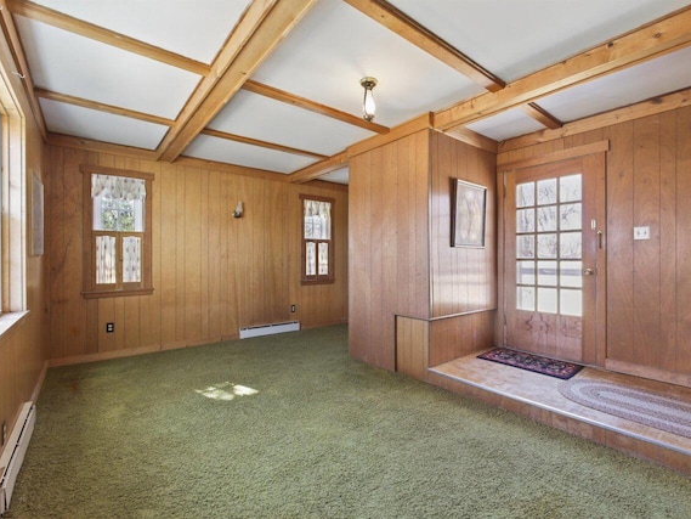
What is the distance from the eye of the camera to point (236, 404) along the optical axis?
9.21 ft

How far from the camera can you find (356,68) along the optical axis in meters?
2.44

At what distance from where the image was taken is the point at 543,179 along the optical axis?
140 inches

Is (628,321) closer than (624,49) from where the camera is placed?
No

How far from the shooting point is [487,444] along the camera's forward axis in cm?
214

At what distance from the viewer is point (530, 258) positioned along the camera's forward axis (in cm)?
369

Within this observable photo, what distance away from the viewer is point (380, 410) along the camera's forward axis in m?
2.65

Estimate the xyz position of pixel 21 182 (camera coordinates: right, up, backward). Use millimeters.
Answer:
(-2241, 531, -2580)

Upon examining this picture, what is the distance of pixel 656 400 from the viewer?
240cm

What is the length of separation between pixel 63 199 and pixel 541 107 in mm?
4827

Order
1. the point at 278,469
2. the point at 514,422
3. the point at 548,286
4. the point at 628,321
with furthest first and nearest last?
the point at 548,286
the point at 628,321
the point at 514,422
the point at 278,469

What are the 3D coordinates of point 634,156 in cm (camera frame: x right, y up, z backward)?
(246, 88, -293)

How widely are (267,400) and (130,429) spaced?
0.92 meters

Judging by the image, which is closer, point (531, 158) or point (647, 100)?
point (647, 100)

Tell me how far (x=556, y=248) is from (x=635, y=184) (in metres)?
0.84

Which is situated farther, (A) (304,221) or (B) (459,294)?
(A) (304,221)

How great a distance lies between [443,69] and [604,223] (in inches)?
80.0

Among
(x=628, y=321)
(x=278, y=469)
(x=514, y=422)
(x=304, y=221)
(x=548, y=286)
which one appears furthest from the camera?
(x=304, y=221)

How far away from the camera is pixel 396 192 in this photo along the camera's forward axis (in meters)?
3.52

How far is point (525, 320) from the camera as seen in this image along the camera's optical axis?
370 centimetres

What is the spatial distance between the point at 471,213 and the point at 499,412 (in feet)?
6.23

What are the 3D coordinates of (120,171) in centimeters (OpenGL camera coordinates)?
(-259, 101, -426)

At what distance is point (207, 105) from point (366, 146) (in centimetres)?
166
